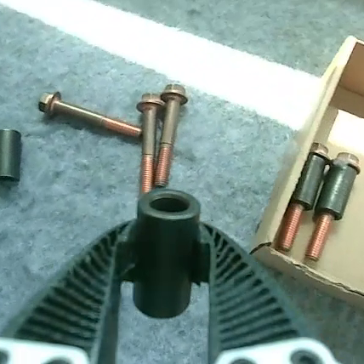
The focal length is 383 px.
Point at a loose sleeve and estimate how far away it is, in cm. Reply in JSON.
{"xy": [7, 155], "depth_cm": 25.0}
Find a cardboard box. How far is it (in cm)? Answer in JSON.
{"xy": [354, 297], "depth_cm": 20.0}
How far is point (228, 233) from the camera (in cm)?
24.9
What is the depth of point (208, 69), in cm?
29.8
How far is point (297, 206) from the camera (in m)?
0.245
